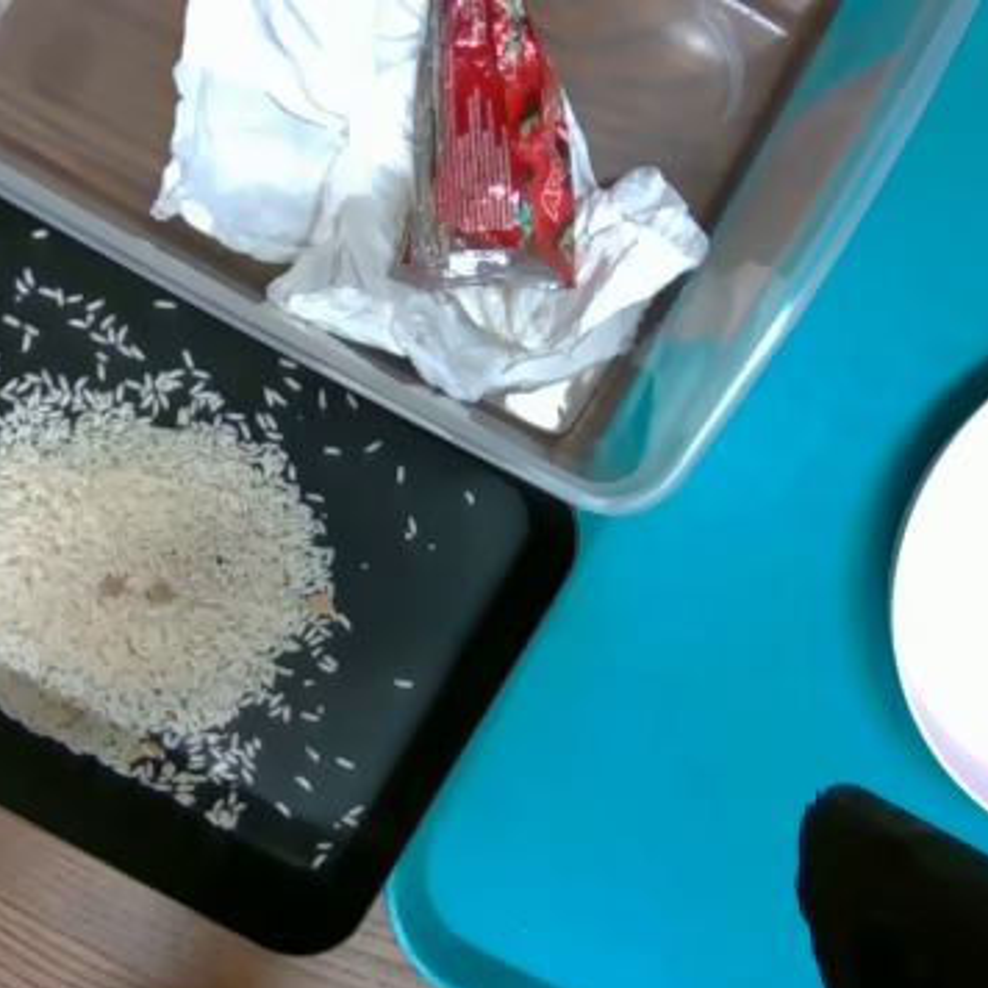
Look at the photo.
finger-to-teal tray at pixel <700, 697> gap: 263 millimetres
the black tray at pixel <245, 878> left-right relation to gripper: left
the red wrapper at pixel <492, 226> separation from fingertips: 210 millimetres
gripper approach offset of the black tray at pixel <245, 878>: 165 millimetres
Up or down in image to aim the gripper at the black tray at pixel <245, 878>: down
